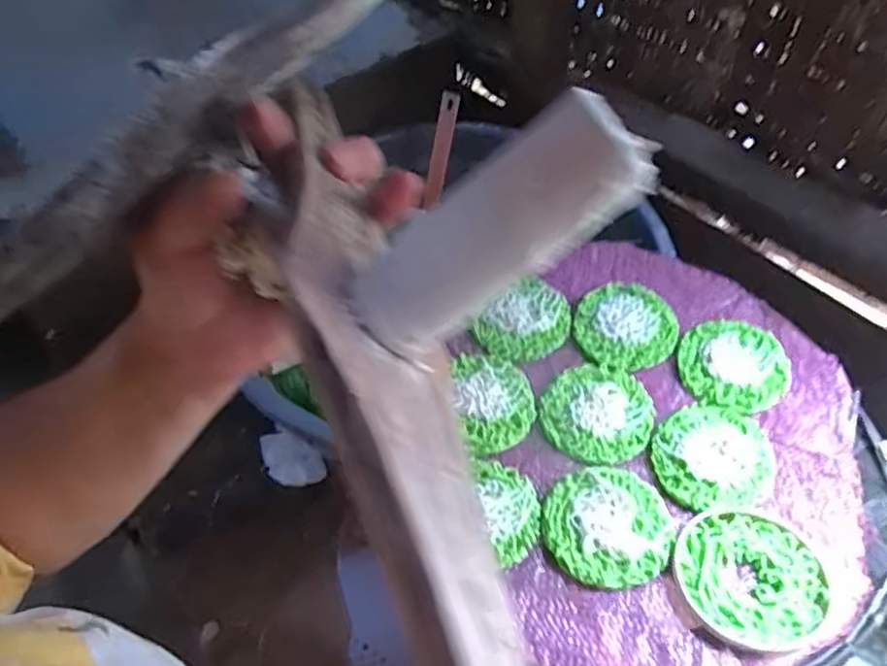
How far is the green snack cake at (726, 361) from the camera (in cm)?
49.4
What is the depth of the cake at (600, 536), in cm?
41.8
